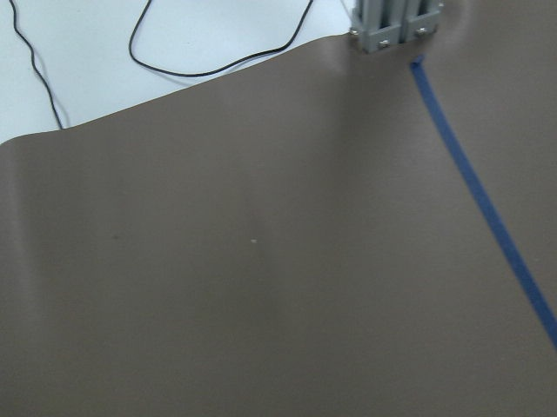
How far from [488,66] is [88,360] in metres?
0.385

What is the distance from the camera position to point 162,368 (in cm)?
28.7

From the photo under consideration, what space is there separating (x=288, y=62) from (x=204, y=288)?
20.6 cm

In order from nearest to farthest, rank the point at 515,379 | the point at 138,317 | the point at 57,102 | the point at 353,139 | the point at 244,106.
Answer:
the point at 515,379 < the point at 138,317 < the point at 353,139 < the point at 244,106 < the point at 57,102

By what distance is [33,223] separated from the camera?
33.8 cm

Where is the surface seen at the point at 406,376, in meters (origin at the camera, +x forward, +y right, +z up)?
(0.264, 0.084, -0.109)

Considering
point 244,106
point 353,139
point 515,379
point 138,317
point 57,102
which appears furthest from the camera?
point 57,102

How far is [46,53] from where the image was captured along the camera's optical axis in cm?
54.5

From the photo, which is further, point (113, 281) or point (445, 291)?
point (113, 281)

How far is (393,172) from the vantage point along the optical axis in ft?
1.014

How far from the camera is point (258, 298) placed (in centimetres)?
29.4

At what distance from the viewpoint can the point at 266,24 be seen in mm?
509

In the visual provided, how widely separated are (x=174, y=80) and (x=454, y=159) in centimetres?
34.7

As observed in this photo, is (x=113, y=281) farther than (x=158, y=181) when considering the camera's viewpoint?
No

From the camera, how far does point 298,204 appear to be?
12.27 inches

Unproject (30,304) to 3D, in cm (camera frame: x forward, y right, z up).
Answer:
(31.6, -19.5, -7.4)

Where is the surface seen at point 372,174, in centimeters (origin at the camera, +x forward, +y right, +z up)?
(31.1, 7.2, 2.8)

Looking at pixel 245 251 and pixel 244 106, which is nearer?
pixel 245 251

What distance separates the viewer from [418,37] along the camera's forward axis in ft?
1.123

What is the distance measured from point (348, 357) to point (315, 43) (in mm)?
261

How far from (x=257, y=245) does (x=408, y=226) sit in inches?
4.43

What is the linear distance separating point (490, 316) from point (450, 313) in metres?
0.025

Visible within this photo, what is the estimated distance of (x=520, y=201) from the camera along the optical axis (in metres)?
0.289
